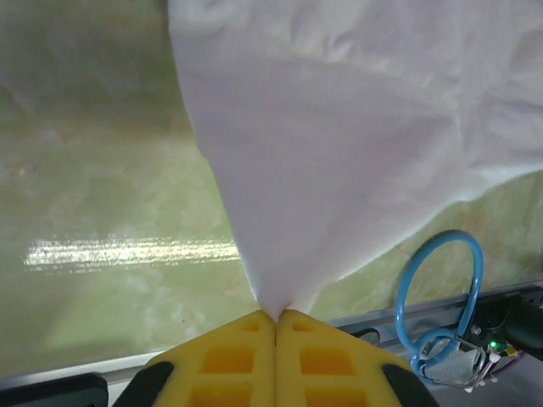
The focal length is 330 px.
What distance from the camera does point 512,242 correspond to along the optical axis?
43.4cm

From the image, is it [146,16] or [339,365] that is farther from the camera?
[146,16]

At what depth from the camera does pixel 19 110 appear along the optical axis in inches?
6.13

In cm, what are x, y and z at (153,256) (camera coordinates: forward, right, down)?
(20.4, -7.3, 3.3)

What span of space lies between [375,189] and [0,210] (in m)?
0.237

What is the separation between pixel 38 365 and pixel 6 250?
0.234 ft

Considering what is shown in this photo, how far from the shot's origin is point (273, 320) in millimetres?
83

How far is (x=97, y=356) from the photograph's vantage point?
203mm

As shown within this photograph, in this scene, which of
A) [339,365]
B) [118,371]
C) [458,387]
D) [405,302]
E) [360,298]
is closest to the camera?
[339,365]

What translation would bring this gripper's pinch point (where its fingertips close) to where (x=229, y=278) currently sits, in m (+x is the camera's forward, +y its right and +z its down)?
(0.140, -0.031, 0.023)

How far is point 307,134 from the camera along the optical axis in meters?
0.230

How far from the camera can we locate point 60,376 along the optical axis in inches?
7.78

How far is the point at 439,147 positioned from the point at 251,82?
0.186 m

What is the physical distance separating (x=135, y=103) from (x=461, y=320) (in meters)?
0.435

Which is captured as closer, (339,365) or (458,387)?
(339,365)

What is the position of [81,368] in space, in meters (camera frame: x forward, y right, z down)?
(0.201, -0.116, 0.101)

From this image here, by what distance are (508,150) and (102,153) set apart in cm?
36.6

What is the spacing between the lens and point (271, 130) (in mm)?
215

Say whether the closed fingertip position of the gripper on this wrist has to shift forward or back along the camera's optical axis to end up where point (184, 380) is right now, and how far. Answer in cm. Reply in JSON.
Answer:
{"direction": "back", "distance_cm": 3.6}

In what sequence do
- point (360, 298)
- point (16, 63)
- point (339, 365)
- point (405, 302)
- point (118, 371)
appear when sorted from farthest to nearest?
point (405, 302) → point (360, 298) → point (118, 371) → point (16, 63) → point (339, 365)

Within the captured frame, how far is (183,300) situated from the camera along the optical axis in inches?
8.73

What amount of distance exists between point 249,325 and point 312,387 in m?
0.026

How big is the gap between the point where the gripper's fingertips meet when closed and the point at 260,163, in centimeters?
12.6

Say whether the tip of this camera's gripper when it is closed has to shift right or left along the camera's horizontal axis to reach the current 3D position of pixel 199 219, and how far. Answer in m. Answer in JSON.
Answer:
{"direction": "left", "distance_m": 0.047}

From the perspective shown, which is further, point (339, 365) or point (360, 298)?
point (360, 298)

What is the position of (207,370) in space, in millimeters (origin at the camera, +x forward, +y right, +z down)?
(70, -13, 35)

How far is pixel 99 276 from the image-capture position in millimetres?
192
